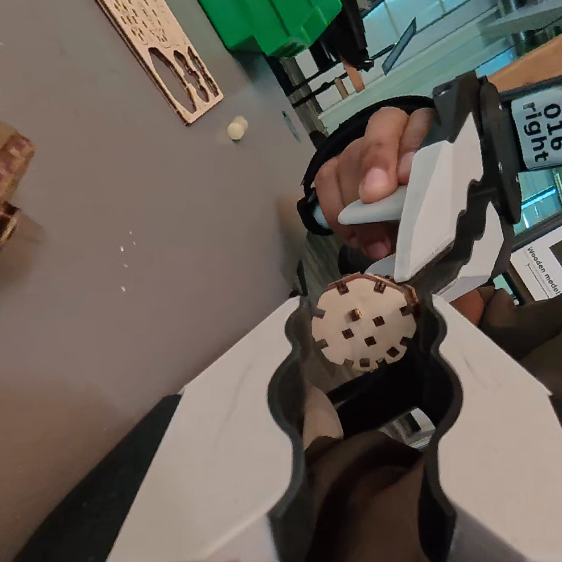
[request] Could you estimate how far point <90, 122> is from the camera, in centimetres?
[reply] It's roughly 18.7 centimetres from the lens.
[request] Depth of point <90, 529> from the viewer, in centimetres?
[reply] That's 7.0 centimetres.
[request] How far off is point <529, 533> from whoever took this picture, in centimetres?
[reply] The camera is 5.6 centimetres from point <529, 533>.
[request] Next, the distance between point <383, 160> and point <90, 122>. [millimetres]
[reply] That's roughly 110 millimetres.
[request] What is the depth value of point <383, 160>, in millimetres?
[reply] It's about 201 millimetres away.
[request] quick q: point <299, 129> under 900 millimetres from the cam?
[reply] yes
